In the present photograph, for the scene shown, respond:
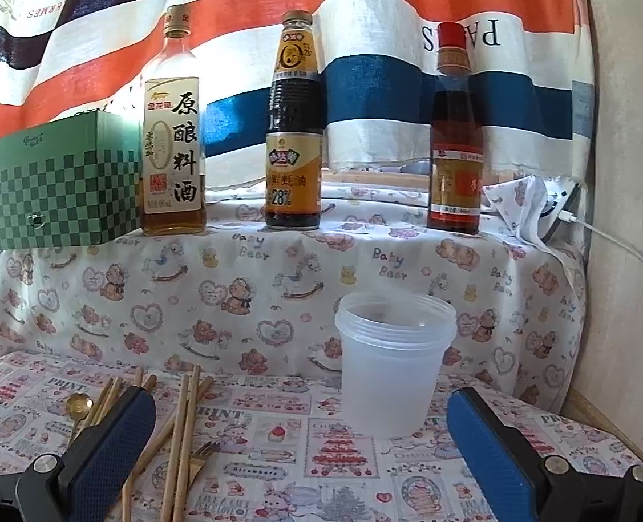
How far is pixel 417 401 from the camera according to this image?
253 millimetres

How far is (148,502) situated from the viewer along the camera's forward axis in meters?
0.168

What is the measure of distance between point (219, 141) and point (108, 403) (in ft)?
0.989

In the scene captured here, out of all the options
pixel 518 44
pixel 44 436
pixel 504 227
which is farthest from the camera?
pixel 504 227

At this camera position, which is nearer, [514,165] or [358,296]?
[358,296]

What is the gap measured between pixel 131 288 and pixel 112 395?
0.110m

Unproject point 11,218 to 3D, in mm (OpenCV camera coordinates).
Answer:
(-344, -56, 275)

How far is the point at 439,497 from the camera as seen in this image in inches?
7.46

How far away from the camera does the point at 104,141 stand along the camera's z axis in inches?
11.00

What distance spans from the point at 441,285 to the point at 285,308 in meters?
0.158

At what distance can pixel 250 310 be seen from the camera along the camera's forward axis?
33.4cm

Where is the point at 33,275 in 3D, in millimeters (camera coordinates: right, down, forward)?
(-332, 10, 304)

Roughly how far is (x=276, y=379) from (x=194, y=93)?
0.306 metres

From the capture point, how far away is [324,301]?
33.5 centimetres

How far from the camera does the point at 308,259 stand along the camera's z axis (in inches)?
12.95

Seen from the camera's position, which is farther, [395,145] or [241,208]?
[241,208]

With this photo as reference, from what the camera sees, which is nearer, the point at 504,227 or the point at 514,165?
the point at 514,165

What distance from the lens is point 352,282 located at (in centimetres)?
33.6

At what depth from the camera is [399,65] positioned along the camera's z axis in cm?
30.1

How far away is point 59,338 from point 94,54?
36.6 centimetres

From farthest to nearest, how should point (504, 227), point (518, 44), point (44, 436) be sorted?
point (504, 227) > point (518, 44) > point (44, 436)

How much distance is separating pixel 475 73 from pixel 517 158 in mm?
112

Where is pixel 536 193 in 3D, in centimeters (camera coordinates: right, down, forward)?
(25.8, -8.5, 36.0)
